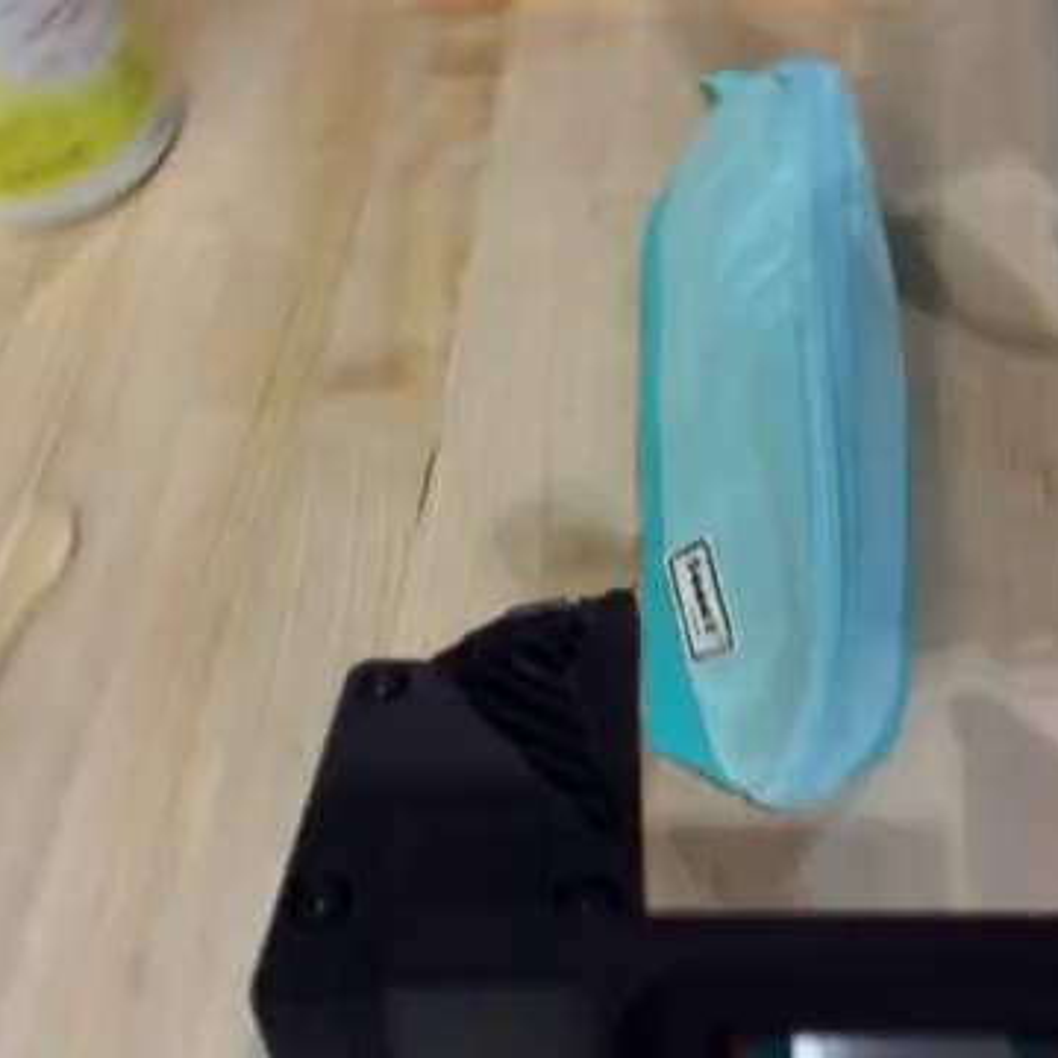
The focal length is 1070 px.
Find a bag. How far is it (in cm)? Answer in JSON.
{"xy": [774, 383], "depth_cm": 27.2}
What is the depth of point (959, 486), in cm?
36.1
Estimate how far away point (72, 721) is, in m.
0.35
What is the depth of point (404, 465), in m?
0.37
